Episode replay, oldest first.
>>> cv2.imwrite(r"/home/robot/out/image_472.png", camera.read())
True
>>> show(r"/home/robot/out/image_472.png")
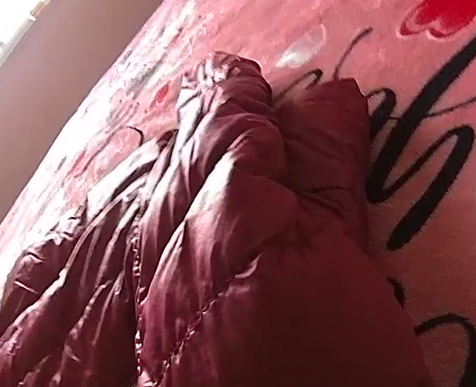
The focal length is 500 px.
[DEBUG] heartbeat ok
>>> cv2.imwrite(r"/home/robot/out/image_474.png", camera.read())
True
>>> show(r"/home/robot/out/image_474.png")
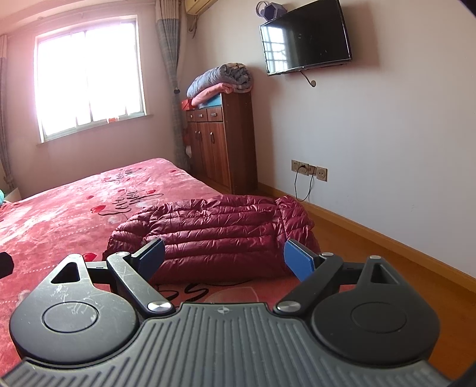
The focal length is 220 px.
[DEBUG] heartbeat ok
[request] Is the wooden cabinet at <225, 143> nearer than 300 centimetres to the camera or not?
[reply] yes
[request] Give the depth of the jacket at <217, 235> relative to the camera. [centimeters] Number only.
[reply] 43.6
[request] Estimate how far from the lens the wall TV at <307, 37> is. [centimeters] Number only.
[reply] 92.7
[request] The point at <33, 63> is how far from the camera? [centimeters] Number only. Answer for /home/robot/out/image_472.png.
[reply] 216.2
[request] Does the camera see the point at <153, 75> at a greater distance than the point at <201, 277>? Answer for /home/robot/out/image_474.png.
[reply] yes
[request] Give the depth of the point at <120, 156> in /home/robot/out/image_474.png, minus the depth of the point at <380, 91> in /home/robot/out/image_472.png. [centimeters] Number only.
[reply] 205.9
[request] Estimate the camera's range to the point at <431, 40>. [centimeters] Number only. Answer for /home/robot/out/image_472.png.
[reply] 22.1
